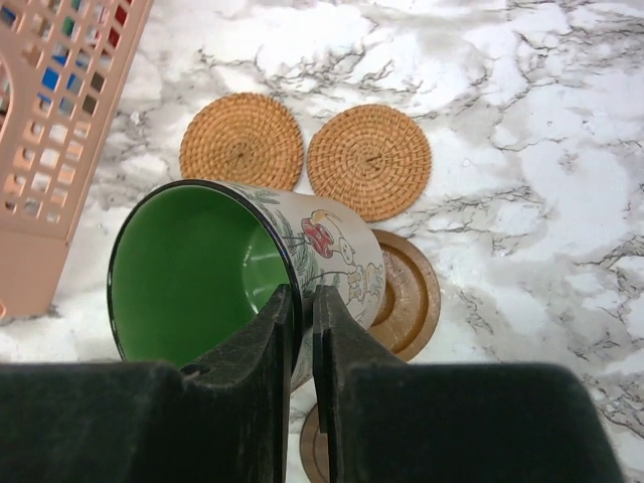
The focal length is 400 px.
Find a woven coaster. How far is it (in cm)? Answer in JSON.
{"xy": [243, 140], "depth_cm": 33.5}
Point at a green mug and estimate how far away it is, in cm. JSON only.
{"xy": [204, 251], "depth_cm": 21.0}
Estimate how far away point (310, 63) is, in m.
0.341
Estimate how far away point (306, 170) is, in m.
0.330
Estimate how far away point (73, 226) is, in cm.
34.4
